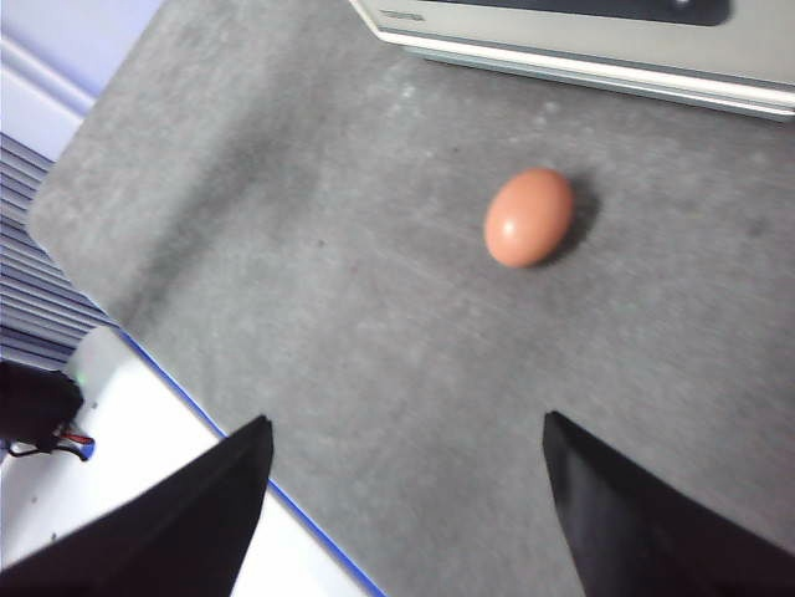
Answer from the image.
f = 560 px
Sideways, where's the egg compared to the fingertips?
Around 6 centimetres to the right.

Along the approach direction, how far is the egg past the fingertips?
Approx. 19 centimetres.

